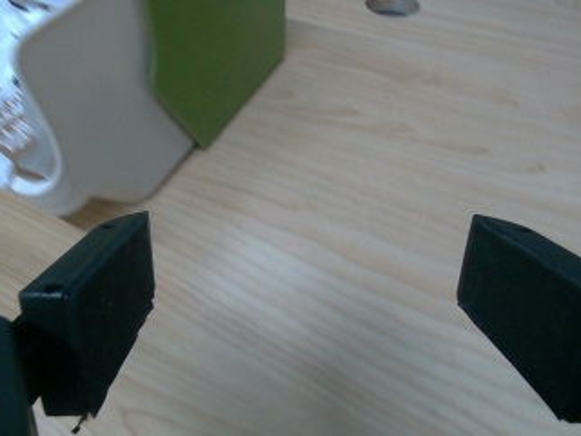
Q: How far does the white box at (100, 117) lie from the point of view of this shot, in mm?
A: 165 millimetres
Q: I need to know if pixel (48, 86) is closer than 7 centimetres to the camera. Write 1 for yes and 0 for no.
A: 0
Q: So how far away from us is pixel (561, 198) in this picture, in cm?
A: 23.2 centimetres
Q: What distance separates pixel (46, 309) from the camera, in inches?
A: 2.4 inches
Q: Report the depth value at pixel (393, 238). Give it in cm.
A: 21.4 centimetres
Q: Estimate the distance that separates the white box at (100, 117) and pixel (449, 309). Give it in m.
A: 0.181 metres
